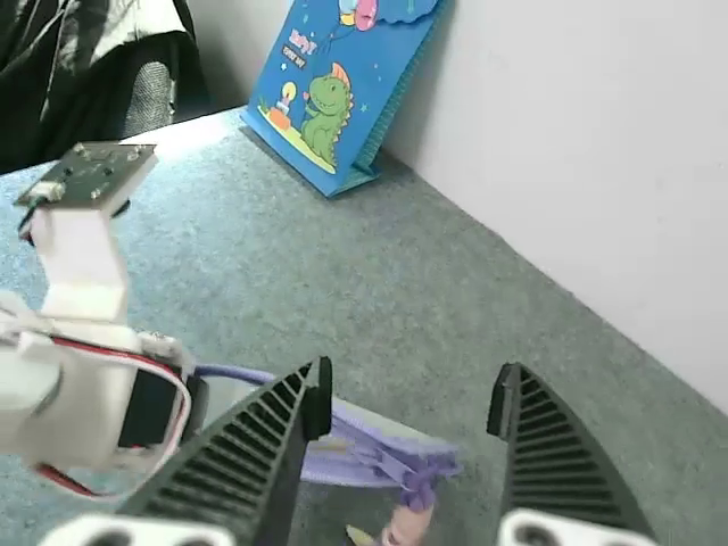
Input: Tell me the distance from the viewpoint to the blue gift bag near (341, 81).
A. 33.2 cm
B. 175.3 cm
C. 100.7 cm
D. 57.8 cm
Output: D.
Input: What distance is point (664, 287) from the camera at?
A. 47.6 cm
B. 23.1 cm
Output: A.
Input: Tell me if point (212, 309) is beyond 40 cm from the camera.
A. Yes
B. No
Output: A.
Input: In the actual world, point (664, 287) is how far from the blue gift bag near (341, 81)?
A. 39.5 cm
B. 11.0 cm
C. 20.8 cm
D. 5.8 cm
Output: A.
